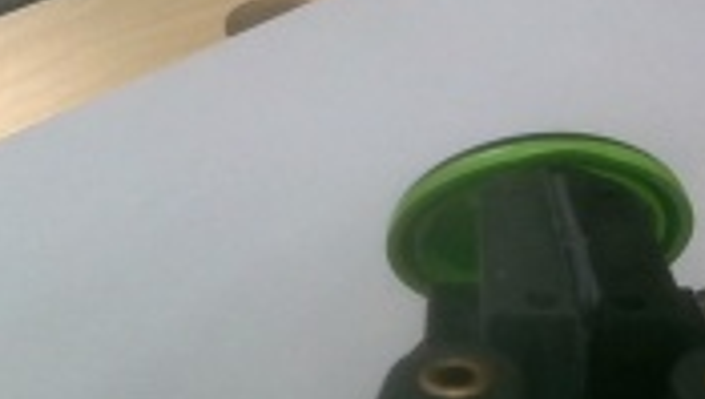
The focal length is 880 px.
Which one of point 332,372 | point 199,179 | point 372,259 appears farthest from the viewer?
point 199,179

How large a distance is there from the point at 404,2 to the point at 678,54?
12.3 centimetres

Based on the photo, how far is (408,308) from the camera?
26.5 centimetres

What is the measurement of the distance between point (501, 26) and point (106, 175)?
177 mm

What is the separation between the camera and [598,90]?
1.131 feet

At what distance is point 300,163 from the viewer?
1.020 ft

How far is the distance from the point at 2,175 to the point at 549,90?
20.1 centimetres

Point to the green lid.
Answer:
[445,219]

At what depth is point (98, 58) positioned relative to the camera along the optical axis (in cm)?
38.9

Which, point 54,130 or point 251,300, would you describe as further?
point 54,130

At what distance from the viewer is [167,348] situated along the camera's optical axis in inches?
10.02

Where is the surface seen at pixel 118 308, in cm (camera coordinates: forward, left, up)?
(26.5, 6.7, -3.2)

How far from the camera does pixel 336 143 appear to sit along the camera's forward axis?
1.048 ft

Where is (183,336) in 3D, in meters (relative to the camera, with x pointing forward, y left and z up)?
(0.257, 0.047, -0.039)

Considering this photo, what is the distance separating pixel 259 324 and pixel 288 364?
0.017 meters

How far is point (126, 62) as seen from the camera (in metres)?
0.388

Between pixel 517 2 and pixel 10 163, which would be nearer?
pixel 10 163

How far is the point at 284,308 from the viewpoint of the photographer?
265mm
